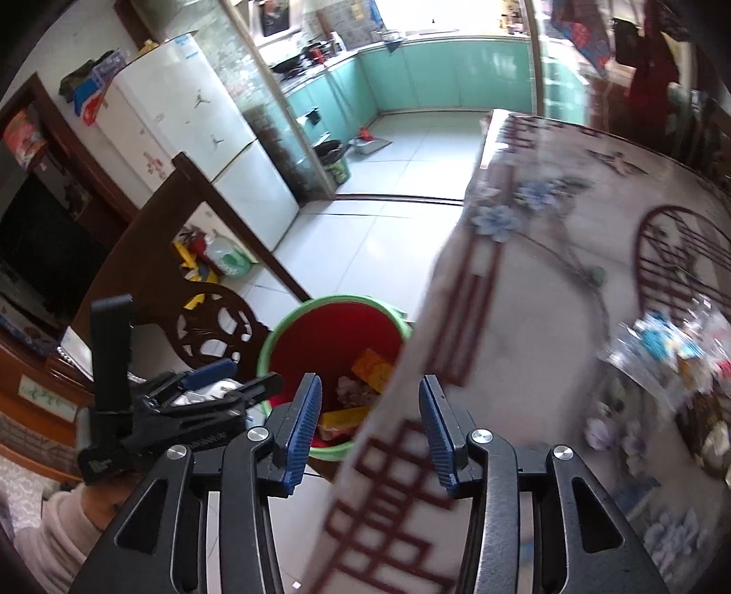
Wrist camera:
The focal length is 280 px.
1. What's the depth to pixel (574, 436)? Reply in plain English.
The picture puts pixel (574, 436) at a depth of 0.179 m.
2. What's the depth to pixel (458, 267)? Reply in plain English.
The picture puts pixel (458, 267) at a depth of 0.306 m.
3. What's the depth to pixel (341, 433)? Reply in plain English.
The picture puts pixel (341, 433) at a depth of 0.436 m.
